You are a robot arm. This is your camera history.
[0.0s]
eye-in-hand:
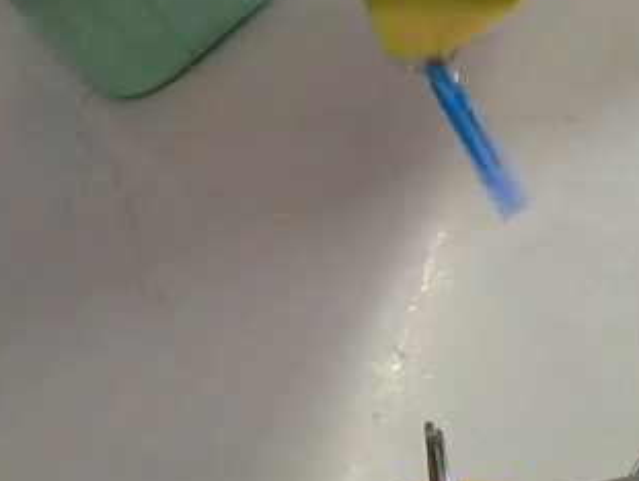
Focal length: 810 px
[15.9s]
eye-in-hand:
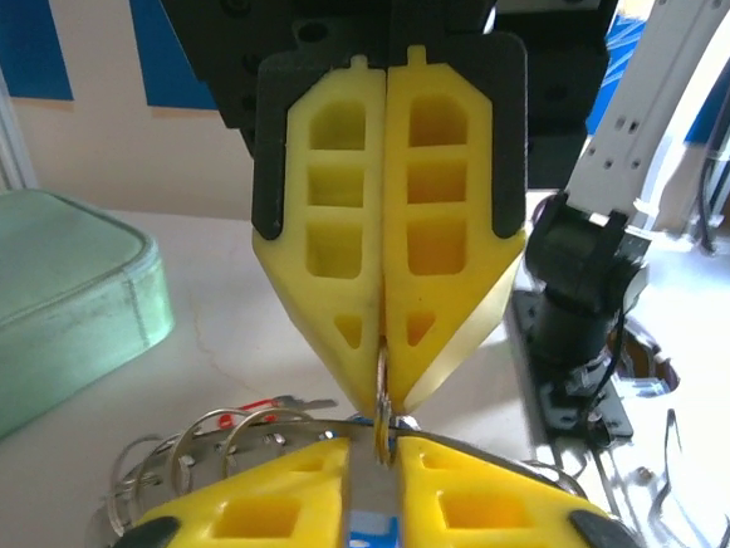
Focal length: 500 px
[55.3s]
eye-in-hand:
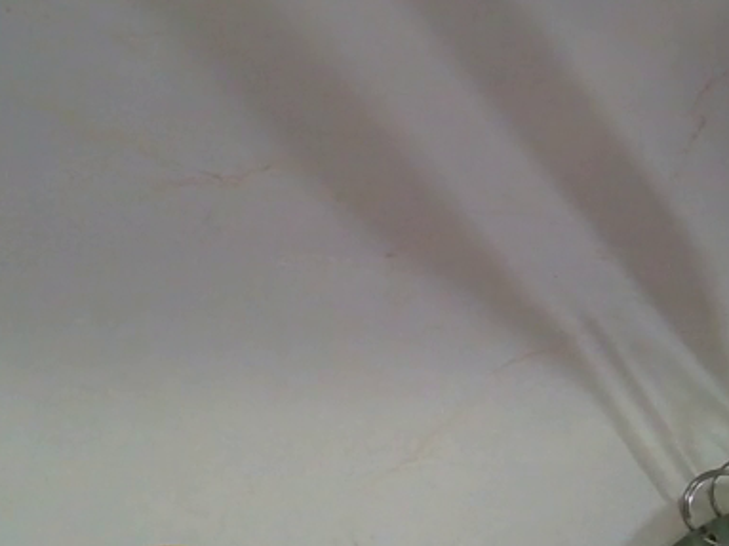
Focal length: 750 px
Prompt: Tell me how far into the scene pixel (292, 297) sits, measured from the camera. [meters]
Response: approximately 0.200 meters

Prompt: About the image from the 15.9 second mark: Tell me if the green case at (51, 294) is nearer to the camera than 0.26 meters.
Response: nope

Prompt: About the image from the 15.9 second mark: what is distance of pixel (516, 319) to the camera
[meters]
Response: approximately 0.507 meters

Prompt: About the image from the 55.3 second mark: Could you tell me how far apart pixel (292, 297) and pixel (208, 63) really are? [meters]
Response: approximately 0.075 meters

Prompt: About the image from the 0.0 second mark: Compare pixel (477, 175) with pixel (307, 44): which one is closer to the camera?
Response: pixel (477, 175)

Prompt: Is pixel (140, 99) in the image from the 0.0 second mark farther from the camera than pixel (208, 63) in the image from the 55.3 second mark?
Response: yep

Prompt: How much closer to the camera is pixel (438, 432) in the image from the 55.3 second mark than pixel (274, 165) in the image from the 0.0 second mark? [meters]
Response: 0.180 meters

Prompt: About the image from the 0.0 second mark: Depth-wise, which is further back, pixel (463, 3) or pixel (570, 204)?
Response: pixel (570, 204)

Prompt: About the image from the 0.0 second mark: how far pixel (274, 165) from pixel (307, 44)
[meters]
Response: approximately 0.075 meters

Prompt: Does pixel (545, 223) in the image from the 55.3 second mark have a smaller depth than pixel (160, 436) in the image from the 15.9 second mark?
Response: yep

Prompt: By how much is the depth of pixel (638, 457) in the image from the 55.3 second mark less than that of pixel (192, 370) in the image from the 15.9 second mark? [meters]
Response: 0.220 meters

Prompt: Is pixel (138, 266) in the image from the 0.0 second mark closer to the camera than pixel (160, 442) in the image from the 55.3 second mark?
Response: nope

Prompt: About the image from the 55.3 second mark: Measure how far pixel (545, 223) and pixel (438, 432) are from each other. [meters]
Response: approximately 0.078 meters

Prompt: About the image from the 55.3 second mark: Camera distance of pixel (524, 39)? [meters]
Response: approximately 0.264 meters

